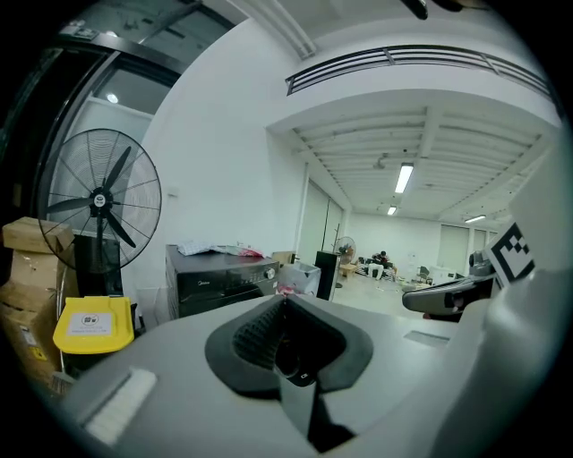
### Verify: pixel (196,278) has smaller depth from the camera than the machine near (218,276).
yes

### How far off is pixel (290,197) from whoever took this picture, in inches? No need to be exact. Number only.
84

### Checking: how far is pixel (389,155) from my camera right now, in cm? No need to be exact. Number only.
177

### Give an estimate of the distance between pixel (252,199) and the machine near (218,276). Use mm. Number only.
1158

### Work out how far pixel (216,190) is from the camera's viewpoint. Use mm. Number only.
1184

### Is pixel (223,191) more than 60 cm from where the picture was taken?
yes

